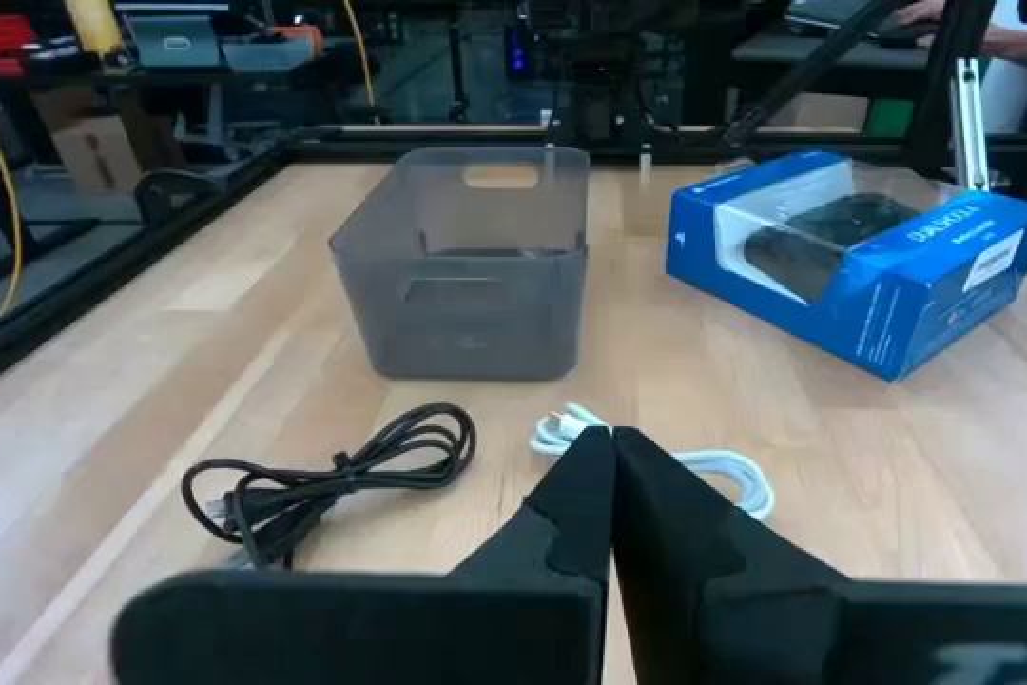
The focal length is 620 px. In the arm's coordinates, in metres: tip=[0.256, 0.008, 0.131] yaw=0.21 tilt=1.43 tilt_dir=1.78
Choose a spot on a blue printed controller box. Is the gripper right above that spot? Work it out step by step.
Blue printed controller box: at (862, 248)
Spot straight below the gripper: below the picture
Offset right in the picture: about 0.170 m
Offset up in the picture: about 0.256 m
Picture right, in the arm's axes = (cos(yaw), sin(yaw)) = (cos(0.21), sin(0.21)) = (0.978, 0.208)
Picture up, in the arm's axes = (-sin(yaw), cos(yaw)) = (-0.208, 0.978)
Move = offset right * picture right + offset up * picture up = 0.170 * (0.978, 0.208) + 0.256 * (-0.208, 0.978) = (0.113, 0.286) m
Target = tip + move = (0.256, 0.008) + (0.113, 0.286) = (0.369, 0.294) m
Length of the move = sqrt(0.113^2 + 0.286^2) = 0.308 m
Lined up (within 0.02 m)? 0.308 >= 0.02, so no
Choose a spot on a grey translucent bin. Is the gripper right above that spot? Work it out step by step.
Grey translucent bin: at (461, 267)
Spot straight below the gripper: below the picture
Offset right in the picture: about -0.058 m
Offset up in the picture: about 0.213 m
Picture right, in the arm's axes = (cos(yaw), sin(yaw)) = (cos(0.21), sin(0.21)) = (0.978, 0.208)
Picture up, in the arm's axes = (-sin(yaw), cos(yaw)) = (-0.208, 0.978)
Move = offset right * picture right + offset up * picture up = -0.058 * (0.978, 0.208) + 0.213 * (-0.208, 0.978) = (-0.101, 0.196) m
Target = tip + move = (0.256, 0.008) + (-0.101, 0.196) = (0.155, 0.204) m
Length of the move = sqrt((-0.101)^2 + 0.196^2) = 0.220 m
Lined up (within 0.02 m)? 0.220 >= 0.02, so no
